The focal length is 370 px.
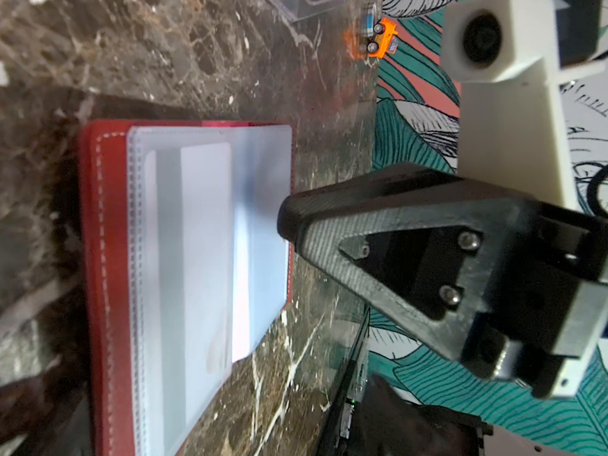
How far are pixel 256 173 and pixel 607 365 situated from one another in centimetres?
74.9

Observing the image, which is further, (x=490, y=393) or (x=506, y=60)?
(x=490, y=393)

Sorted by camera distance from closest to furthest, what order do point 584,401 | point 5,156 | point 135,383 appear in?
point 5,156, point 135,383, point 584,401

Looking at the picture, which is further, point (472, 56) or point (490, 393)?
point (490, 393)

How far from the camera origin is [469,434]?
1.427 feet

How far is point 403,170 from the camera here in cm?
18.8

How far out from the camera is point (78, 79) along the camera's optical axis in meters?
0.076

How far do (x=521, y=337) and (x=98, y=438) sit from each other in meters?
0.149

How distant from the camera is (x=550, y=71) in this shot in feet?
0.511

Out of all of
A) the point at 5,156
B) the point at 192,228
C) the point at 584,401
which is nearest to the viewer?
the point at 5,156

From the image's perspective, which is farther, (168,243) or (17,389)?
(168,243)

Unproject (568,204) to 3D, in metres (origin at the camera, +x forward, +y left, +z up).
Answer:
(0.170, -0.101, 0.010)

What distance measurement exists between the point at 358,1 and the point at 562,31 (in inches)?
12.27

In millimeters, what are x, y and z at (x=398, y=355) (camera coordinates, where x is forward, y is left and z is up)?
(790, -169, -225)

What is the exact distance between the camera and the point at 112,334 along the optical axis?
3.23 inches

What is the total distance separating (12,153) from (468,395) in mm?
830

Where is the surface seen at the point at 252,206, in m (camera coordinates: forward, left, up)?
(0.160, 0.024, 0.009)

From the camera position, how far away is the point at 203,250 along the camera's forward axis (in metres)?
0.123

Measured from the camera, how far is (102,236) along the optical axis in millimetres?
75

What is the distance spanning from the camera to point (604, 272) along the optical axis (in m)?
0.149

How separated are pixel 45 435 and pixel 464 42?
196 mm

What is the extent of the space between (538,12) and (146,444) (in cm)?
18.8

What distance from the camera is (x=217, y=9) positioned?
0.132 metres
